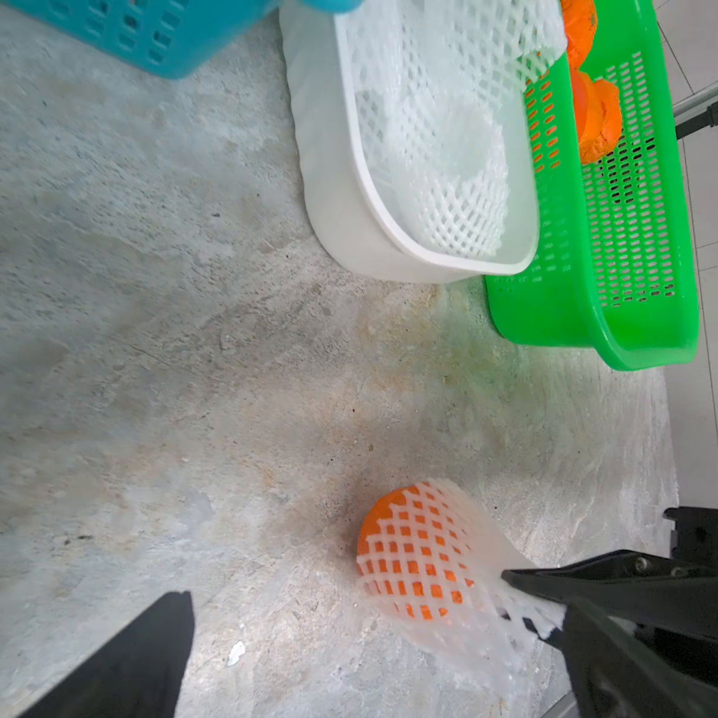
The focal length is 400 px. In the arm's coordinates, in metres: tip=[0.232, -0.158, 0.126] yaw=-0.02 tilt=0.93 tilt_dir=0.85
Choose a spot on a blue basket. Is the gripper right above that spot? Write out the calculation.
Blue basket: at (162, 36)
Where the gripper would land: (217, 537)
Error right in the image ≈ -0.049 m
Error up in the image ≈ 0.181 m
Image right, in the arm's axes = (cos(yaw), sin(yaw)) = (cos(-0.02), sin(-0.02)) = (1.000, -0.020)
Image up, in the arm's axes = (-sin(yaw), cos(yaw)) = (0.020, 1.000)
Move = error right · image right + error up · image up = -0.049 · (1.000, -0.020) + 0.181 · (0.020, 1.000) = (-0.045, 0.182) m
Target = tip + move = (0.232, -0.158) + (-0.045, 0.182) = (0.187, 0.024) m
Length of the move = √((-0.045)² + 0.182²) = 0.187 m
Lined up (within 0.02 m)? 0.187 ≥ 0.02, so no
